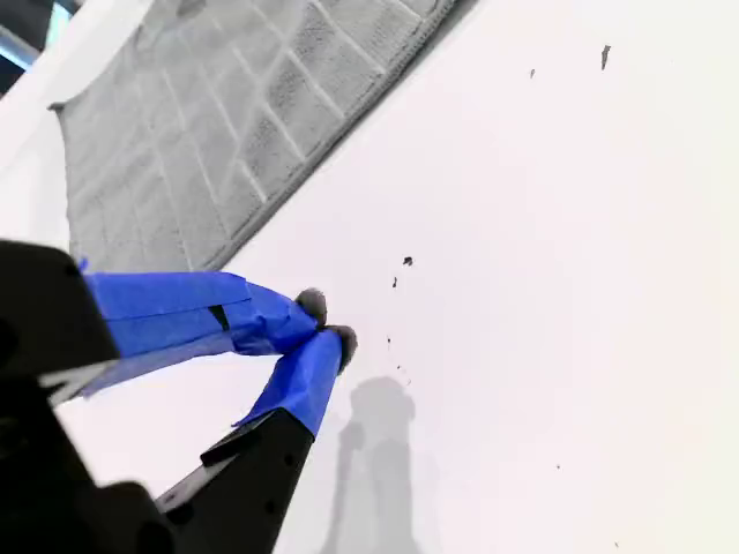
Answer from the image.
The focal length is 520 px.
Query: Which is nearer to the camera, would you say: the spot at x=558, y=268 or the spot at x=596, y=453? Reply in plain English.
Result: Of the spot at x=558, y=268 and the spot at x=596, y=453, the one in front from the camera's view is the spot at x=596, y=453.
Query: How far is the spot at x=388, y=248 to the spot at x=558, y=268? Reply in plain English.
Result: Taking depth into account, the spot at x=388, y=248 and the spot at x=558, y=268 are 0.059 metres apart.
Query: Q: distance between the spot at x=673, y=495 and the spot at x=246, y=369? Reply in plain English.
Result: The Euclidean distance from the spot at x=673, y=495 to the spot at x=246, y=369 measures 0.135 metres.
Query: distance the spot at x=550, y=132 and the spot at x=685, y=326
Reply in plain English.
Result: A straight line from the spot at x=550, y=132 to the spot at x=685, y=326 would be 0.073 metres long.
